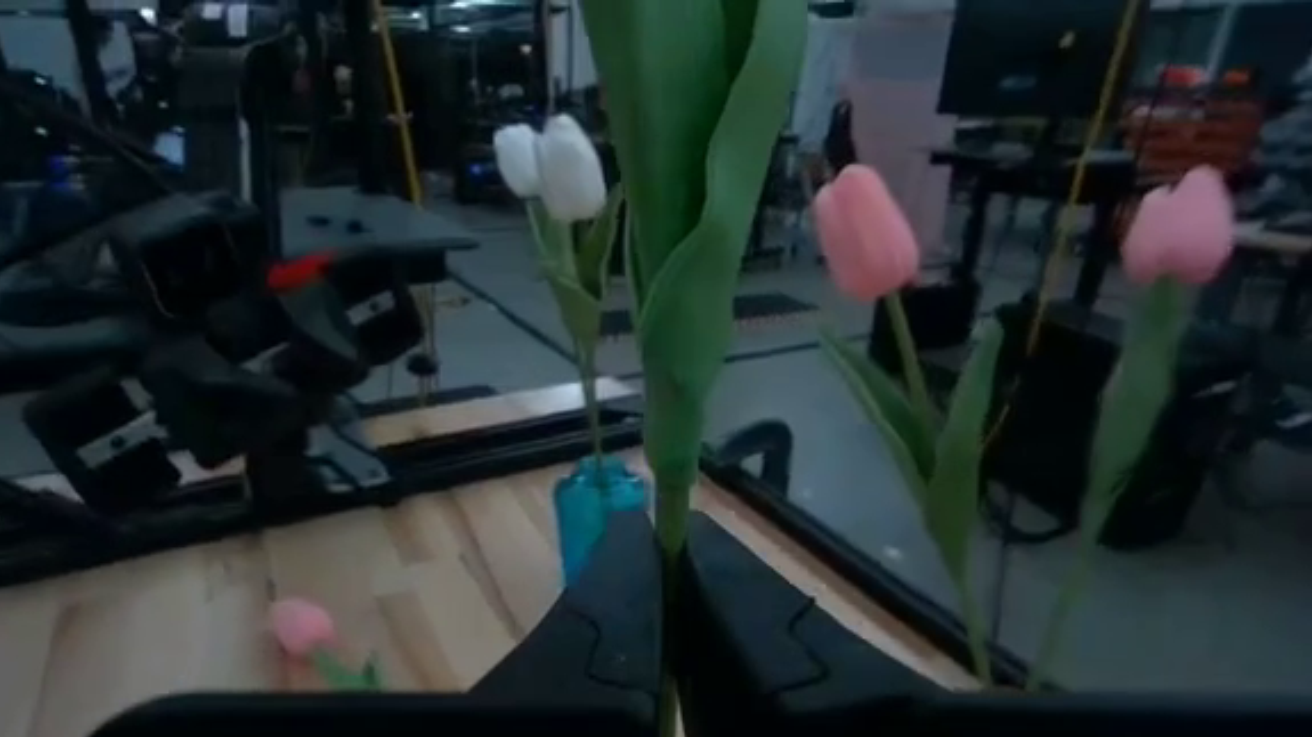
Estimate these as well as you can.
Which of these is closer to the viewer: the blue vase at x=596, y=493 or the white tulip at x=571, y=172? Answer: the white tulip
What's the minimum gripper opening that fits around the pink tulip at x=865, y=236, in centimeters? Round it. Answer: approximately 3 centimeters
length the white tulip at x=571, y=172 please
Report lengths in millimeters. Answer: approximately 45 millimeters
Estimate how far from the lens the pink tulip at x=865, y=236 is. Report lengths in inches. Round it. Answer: approximately 10 inches
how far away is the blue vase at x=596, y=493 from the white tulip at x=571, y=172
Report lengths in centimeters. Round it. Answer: approximately 24 centimeters
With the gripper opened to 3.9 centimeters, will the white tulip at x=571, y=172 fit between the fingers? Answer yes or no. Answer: yes
